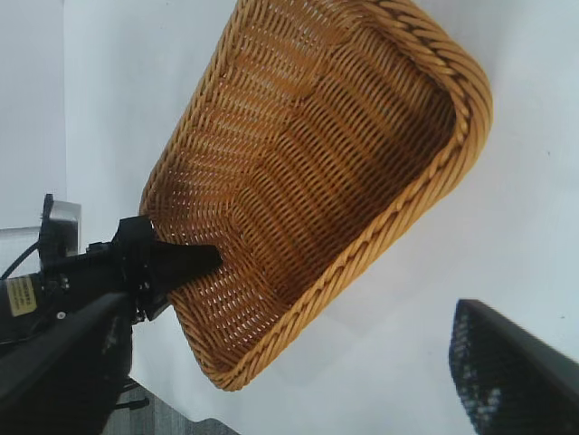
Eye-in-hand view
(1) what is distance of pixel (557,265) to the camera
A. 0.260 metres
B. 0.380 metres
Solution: A. 0.260 metres
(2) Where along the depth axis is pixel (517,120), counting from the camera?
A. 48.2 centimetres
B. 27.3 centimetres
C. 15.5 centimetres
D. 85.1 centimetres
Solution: B. 27.3 centimetres
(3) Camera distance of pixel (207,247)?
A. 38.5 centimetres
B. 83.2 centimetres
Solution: A. 38.5 centimetres
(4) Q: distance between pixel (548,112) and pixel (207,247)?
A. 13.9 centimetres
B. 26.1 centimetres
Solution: B. 26.1 centimetres
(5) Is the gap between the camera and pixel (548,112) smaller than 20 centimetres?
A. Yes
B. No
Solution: B. No
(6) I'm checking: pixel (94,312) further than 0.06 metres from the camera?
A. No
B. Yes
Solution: B. Yes
